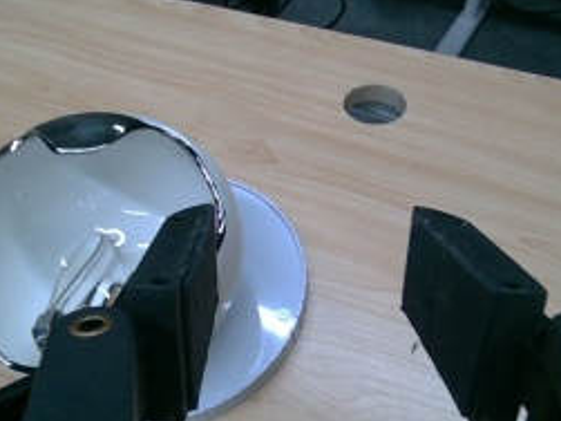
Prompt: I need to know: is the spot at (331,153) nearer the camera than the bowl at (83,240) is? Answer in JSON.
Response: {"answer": false}

